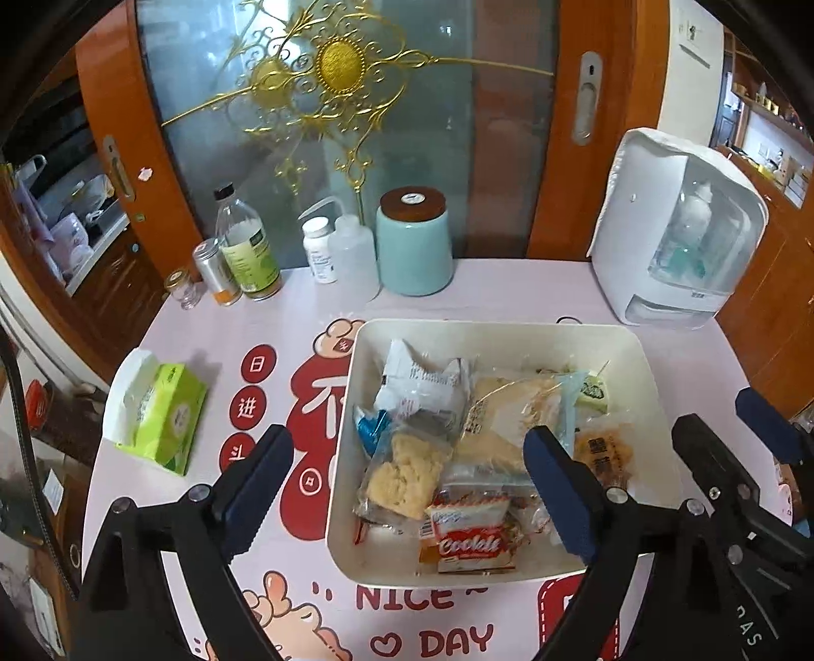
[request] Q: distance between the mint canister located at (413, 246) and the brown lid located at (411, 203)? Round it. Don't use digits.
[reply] Six centimetres.
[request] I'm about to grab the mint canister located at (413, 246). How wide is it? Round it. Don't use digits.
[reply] Ten centimetres.
